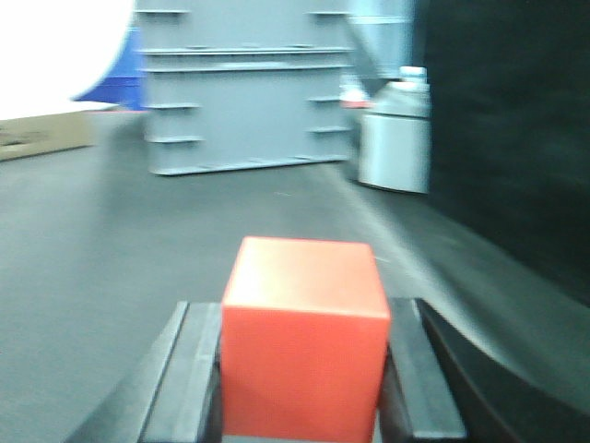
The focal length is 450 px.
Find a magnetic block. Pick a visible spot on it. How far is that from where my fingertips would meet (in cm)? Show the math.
Where the fingertips would meet: pixel (295, 319), depth ≈ 12.0 cm
Magnetic block: pixel (306, 314), depth ≈ 8.8 cm
Forward = object depth - fingertip depth = 8.8 - 12.0 = -3.2 cm
Right of the fingertips ≈ 0.2 cm
Down from the fingertips ≈ -0.9 cm
Total distance = sqrt(forward^2 + right^2 + down^2) = sqrt((-3.2)^2 + 0.2^2 + (-0.9)^2) = 3.3 cm
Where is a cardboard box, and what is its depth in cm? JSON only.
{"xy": [56, 126], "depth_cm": 99.5}
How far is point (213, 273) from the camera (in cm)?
56.8
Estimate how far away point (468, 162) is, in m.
0.639
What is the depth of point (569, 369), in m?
0.420
